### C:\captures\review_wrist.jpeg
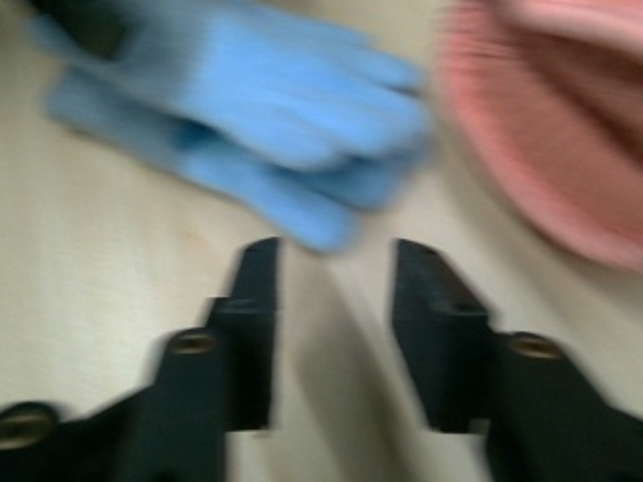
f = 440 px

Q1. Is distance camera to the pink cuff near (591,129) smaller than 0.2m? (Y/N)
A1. Y

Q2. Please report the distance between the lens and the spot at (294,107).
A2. 0.128m

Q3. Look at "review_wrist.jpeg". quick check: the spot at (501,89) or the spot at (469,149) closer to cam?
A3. the spot at (501,89)

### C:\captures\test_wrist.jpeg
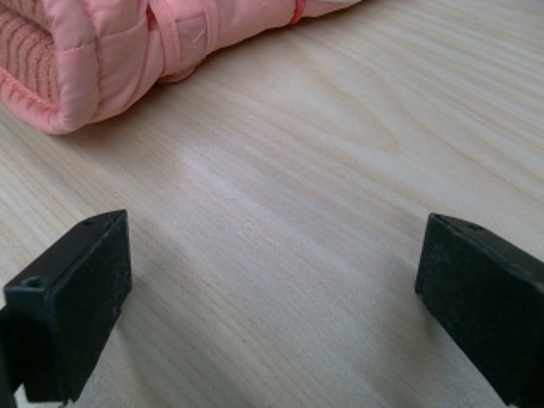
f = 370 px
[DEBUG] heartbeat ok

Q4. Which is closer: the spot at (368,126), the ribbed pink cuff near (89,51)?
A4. the ribbed pink cuff near (89,51)

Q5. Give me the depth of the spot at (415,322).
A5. 0.103m

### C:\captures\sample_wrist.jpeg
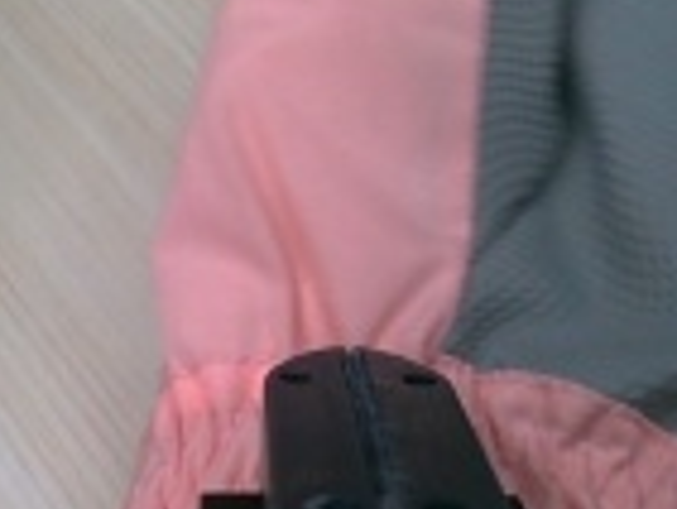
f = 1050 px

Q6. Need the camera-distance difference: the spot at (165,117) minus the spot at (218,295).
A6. 0.032m

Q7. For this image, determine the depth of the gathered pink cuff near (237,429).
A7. 0.139m

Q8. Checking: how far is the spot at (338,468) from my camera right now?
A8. 0.085m

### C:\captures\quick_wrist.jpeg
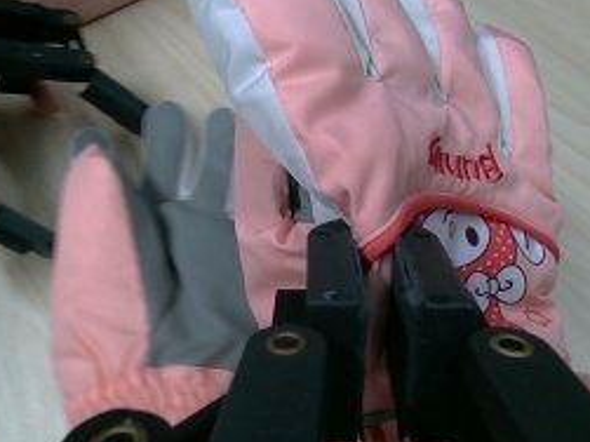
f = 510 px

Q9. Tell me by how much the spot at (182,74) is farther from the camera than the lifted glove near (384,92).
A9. 0.212m

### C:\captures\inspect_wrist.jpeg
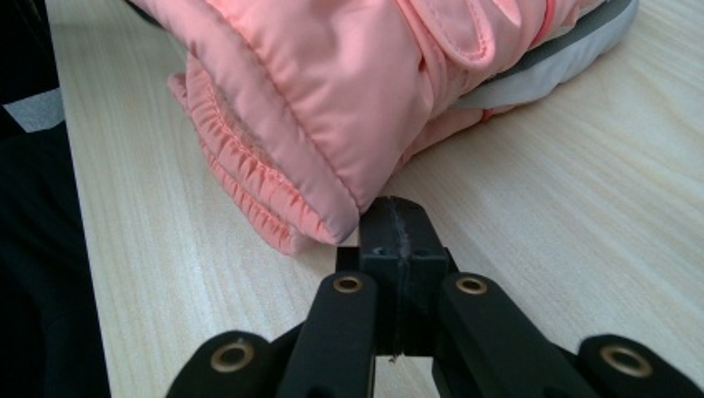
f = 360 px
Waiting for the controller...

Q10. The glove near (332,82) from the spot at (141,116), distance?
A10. 0.188m

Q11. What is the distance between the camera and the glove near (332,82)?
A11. 0.078m

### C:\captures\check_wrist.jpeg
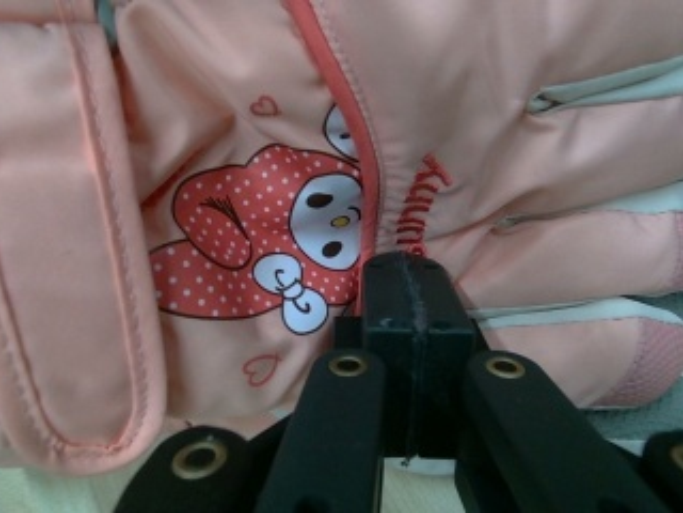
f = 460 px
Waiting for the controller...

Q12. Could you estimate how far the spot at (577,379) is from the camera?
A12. 0.095m

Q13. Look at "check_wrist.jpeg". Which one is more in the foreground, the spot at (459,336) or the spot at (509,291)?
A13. the spot at (459,336)

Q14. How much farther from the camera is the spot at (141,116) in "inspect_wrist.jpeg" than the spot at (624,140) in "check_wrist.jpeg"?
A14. 0.129m

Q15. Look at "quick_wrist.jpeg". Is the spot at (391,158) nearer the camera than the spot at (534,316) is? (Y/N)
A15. Y

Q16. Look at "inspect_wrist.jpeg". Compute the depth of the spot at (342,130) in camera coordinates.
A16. 0.081m

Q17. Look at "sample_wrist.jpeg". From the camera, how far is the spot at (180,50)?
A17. 0.194m

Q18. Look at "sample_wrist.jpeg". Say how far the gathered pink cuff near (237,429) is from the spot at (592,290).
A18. 0.054m

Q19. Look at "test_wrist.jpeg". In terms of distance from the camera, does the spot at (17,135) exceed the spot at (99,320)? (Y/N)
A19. Y

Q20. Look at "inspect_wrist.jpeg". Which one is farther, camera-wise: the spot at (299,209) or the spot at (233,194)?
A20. the spot at (233,194)

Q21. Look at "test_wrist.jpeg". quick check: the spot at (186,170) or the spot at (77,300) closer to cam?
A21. the spot at (77,300)

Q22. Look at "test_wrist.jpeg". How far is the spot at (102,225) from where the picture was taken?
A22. 0.077m

